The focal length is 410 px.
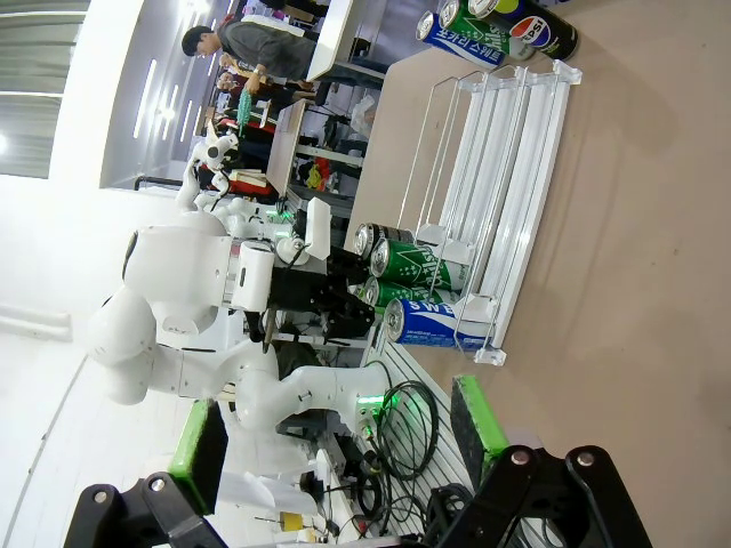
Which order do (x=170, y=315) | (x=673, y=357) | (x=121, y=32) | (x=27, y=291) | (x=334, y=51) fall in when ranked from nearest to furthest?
(x=673, y=357)
(x=170, y=315)
(x=334, y=51)
(x=121, y=32)
(x=27, y=291)

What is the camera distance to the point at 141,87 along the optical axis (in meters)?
3.735

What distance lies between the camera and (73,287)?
11.729 feet

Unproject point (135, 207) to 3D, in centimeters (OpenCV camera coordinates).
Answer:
(-229.3, -75.5, 365.3)

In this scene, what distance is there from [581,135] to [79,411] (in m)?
3.876

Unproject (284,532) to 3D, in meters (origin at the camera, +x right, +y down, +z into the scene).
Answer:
(-0.300, 0.926, 1.330)

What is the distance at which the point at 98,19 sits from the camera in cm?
279.4

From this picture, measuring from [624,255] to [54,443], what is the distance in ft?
11.765

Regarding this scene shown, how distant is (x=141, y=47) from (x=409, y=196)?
4.188 meters

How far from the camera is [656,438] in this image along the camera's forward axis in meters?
0.284

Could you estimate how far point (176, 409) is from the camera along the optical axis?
343.6cm

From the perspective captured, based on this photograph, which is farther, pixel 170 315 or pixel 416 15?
pixel 416 15

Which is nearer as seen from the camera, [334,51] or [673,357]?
[673,357]

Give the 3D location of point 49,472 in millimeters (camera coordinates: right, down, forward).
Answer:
(-2268, 1356, 2125)

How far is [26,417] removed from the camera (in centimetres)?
246.4

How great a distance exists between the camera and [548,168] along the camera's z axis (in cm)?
45.1

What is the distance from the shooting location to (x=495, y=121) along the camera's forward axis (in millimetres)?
559

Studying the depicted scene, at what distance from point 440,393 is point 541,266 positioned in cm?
48.7

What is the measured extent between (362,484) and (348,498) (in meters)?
0.068

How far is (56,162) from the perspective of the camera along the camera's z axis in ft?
10.319

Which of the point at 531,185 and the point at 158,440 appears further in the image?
the point at 158,440

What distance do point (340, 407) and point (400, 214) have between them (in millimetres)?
516

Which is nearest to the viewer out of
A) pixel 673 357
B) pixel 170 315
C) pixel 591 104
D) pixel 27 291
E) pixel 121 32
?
pixel 673 357
